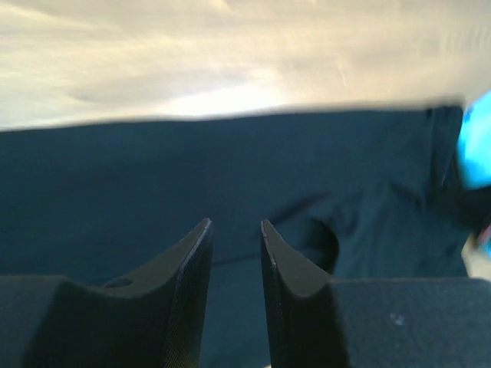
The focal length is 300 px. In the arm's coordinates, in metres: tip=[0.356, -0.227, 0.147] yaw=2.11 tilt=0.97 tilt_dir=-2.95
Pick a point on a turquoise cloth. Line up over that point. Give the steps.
Turquoise cloth: pixel (474, 139)
Where the gripper would land: (178, 211)
Offset right in the picture ≈ 0.394 m
Offset up in the picture ≈ 0.084 m
Picture right, in the arm's axes = (cos(yaw), sin(yaw)) = (cos(2.11), sin(2.11)) = (-0.513, 0.858)
Picture up, in the arm's axes = (-sin(yaw), cos(yaw)) = (-0.858, -0.513)
Move = offset right · picture right + offset up · picture up = 0.394 · (-0.513, 0.858) + 0.084 · (-0.858, -0.513) = (-0.274, 0.295) m
Target = tip + move = (0.356, -0.227) + (-0.274, 0.295) = (0.082, 0.068) m
Distance to move = √((-0.274)² + 0.295²) = 0.403 m
Lined up before moving (within 0.02 m)? 0.403 ≥ 0.02, so no
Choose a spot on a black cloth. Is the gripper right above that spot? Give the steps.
Black cloth: pixel (97, 197)
Where the gripper would land: (178, 211)
Offset right in the picture ≈ -0.062 m
Offset up in the picture ≈ 0.013 m
Picture right, in the arm's axes = (cos(yaw), sin(yaw)) = (cos(2.11), sin(2.11)) = (-0.513, 0.858)
Picture up, in the arm's axes = (-sin(yaw), cos(yaw)) = (-0.858, -0.513)
Move = offset right · picture right + offset up · picture up = -0.062 · (-0.513, 0.858) + 0.013 · (-0.858, -0.513) = (0.021, -0.060) m
Target = tip + move = (0.356, -0.227) + (0.021, -0.060) = (0.377, -0.287) m
Distance to move = √(0.021² + (-0.060)²) = 0.064 m
Lined up (within 0.02 m)? 0.064 ≥ 0.02, so no
